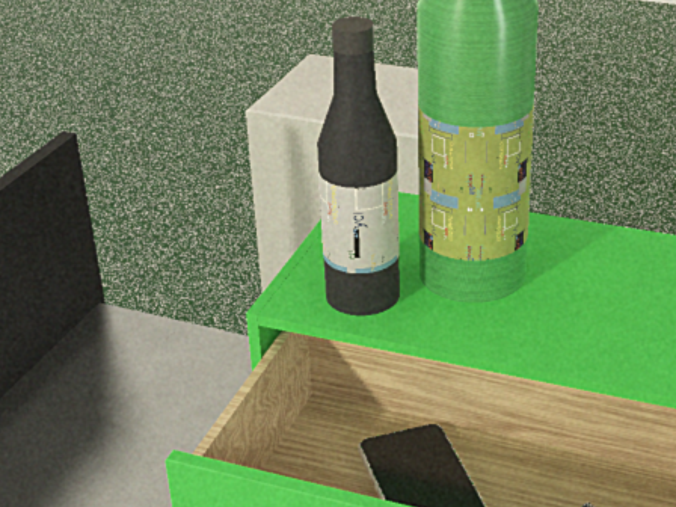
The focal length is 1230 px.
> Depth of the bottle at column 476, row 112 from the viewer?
About 88.9 centimeters
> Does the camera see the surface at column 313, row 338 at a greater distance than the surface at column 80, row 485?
No
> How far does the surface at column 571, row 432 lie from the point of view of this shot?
About 99.4 centimeters
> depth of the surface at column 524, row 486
About 96.9 centimeters
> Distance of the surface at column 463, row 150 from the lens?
About 90.6 centimeters
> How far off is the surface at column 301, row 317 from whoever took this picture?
About 97.0 centimeters
